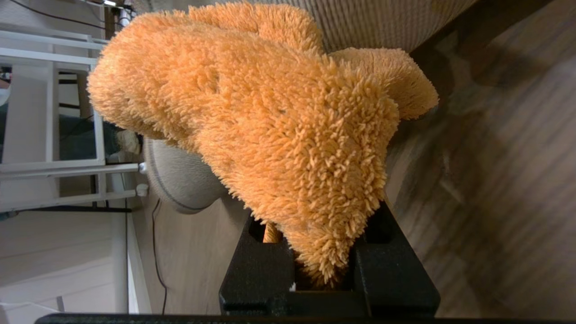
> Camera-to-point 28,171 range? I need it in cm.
82.9
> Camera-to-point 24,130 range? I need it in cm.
101.3
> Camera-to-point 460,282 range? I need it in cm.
14.7
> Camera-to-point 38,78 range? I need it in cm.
115.9
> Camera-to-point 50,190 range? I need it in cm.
95.9
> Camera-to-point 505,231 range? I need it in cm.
12.9
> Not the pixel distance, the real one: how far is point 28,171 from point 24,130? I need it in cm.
29.4
